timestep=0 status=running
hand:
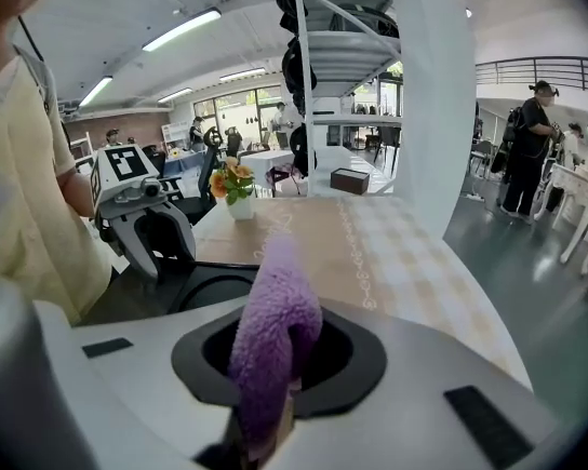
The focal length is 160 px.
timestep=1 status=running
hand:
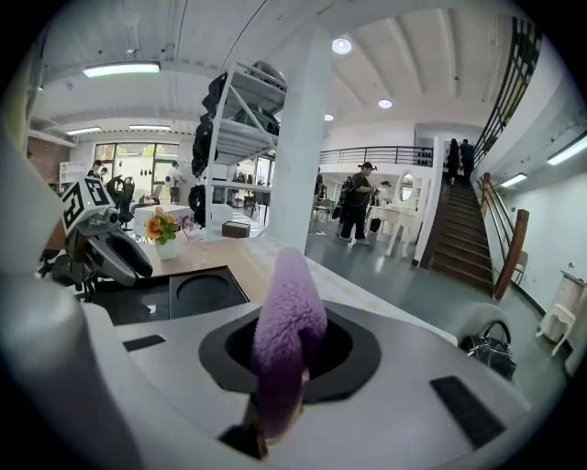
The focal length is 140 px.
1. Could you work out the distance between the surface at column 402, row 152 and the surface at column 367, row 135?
1.594 metres.
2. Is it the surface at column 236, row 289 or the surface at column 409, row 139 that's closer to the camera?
The surface at column 236, row 289.
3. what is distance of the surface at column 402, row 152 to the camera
4.113 metres.
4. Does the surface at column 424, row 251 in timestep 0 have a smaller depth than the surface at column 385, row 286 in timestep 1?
Yes.
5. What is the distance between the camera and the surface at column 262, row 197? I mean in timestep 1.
3.281 metres.
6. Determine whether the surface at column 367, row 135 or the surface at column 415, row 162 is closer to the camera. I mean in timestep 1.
The surface at column 415, row 162.
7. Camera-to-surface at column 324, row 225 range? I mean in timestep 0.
0.356 metres.
